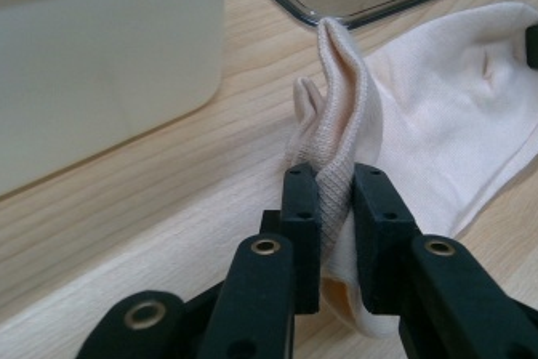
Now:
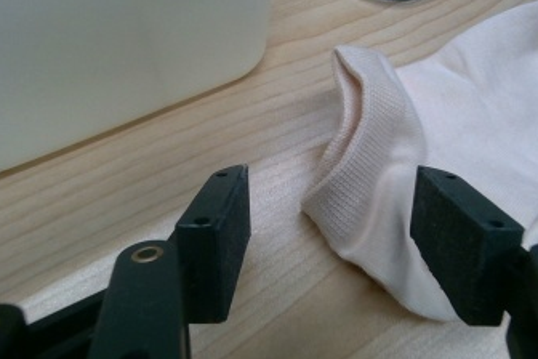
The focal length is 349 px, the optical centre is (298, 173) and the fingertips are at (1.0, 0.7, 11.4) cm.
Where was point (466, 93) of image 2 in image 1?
[390, 112]
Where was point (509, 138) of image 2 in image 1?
[426, 155]
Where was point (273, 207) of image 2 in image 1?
[231, 223]
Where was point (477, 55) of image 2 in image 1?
[406, 69]
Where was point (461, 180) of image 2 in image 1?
[384, 175]
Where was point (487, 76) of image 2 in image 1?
[411, 92]
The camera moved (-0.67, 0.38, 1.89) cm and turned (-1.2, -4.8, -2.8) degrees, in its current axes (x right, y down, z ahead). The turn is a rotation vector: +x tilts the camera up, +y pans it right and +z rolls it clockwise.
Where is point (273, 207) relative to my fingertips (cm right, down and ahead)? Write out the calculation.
Match in image 1: (231, 223)
Lens distortion: small
Corrected for the turn = (231, 223) rotated by (1.2, 4.8, 2.8) degrees = (259, 212)
Parallax in x = 259 − 273 = -14 px
Pixels from centre = 259 − 298 = -39 px
Depth = (focal length × move right − pixels from centre × move ahead) / parallax = (349 × (-0.67) − (-39) × 1.89) / (-14) = (-233.83 − (-73.71)) / (-14) = -160.12 / (-14) = 11.4 cm
Right of the camera = (x − centre x) × depth / focal length = (273 − 298) × 11.4 / 349 = -0.8 cm
Down from the camera = (y − centre y) × depth / focal length = (207 − 173) × 11.4 / 349 = 1.1 cm
Offset = (right, down, depth) − fingertips = (-0.8, 1.1, 11.4) − (1.0, 0.7, 11.4) = (-1.8, 0.4, 0.0) cm
Would the fingertips close on that exact spot? yes
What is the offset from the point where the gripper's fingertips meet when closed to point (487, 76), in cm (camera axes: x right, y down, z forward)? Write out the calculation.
Match in image 1: (411, 92)
Lens distortion: small
Corrected for the turn = (411, 92) rotated by (1.2, 4.8, 2.8) degrees = (449, 88)
Parallax in x = 449 − 487 = -38 px
Pixels from centre = 449 − 298 = 151 px
Depth = (focal length × move right − pixels from centre × move ahead) / parallax = (349 × (-0.67) − 151 × 1.89) / (-38) = (-233.83 − 285.39) / (-38) = -519.22 / (-38) = 13.7 cm
Right of the camera = (x − centre x) × depth / focal length = (487 − 298) × 13.7 / 349 = 7.4 cm
Down from the camera = (y − centre y) × depth / focal length = (76 − 173) × 13.7 / 349 = -3.8 cm
Offset = (right, down, depth) − fingertips = (7.4, -3.8, 13.7) − (1.0, 0.7, 11.4) = (6.4, -4.5, 2.3) cm
Would the fingertips close on that exact spot? no
